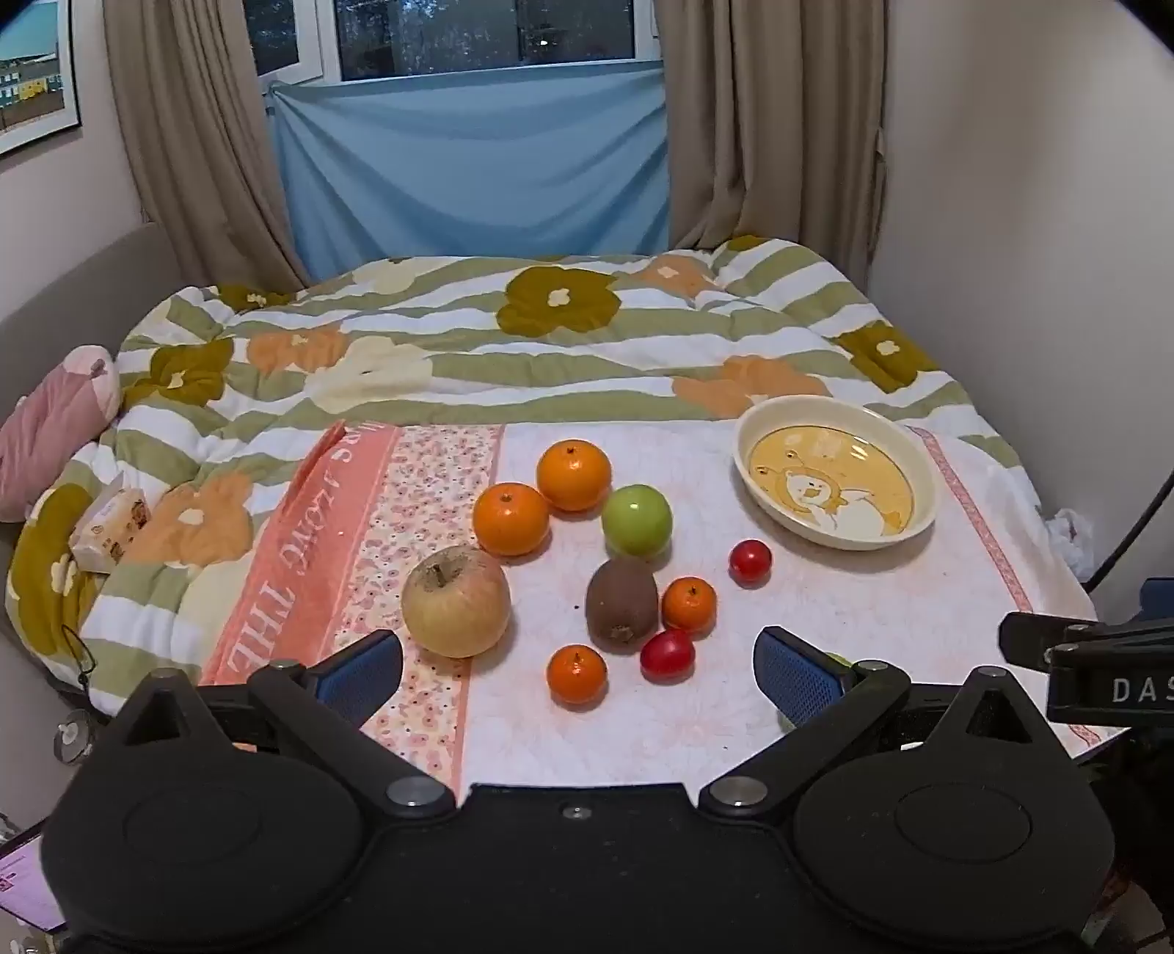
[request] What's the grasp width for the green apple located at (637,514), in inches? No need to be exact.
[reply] 2 in.
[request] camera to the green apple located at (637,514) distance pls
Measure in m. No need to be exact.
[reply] 0.38 m.
